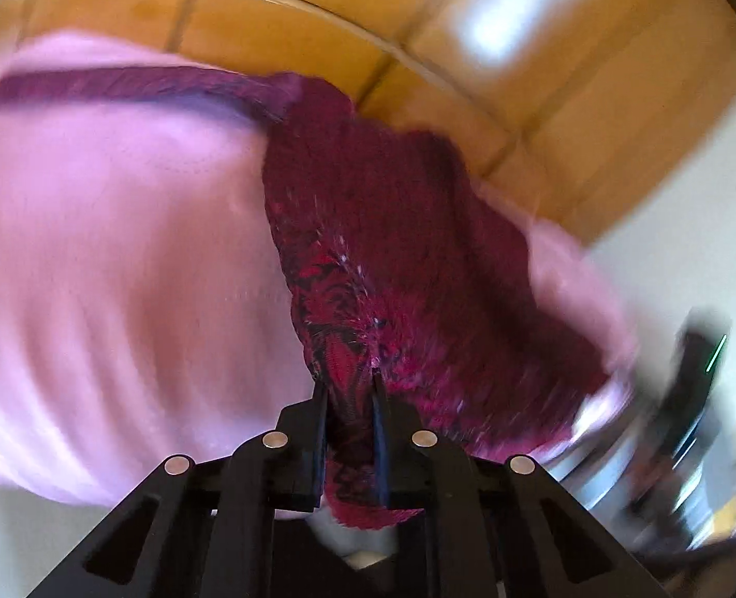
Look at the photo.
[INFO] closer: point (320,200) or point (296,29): point (320,200)
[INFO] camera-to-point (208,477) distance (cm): 6.5
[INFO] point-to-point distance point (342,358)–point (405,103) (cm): 62.4
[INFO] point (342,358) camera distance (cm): 11.8
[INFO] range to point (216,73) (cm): 27.0
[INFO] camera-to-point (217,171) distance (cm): 24.2
